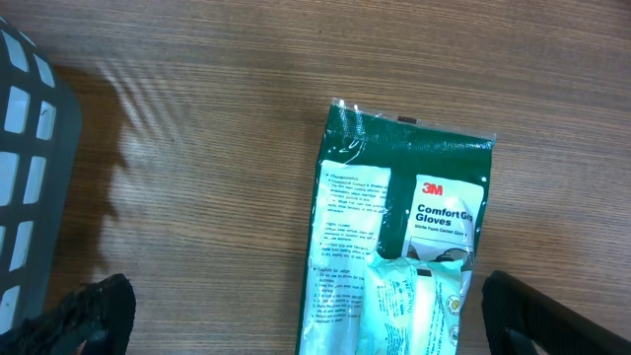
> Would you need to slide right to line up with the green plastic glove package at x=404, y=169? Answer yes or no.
yes
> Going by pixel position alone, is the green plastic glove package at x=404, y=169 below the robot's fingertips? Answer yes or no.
no
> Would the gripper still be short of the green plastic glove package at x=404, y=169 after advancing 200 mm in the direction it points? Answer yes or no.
no
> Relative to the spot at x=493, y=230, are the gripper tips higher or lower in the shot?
lower
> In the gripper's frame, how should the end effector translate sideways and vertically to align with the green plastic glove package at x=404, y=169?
right: 65 mm, then down: 25 mm
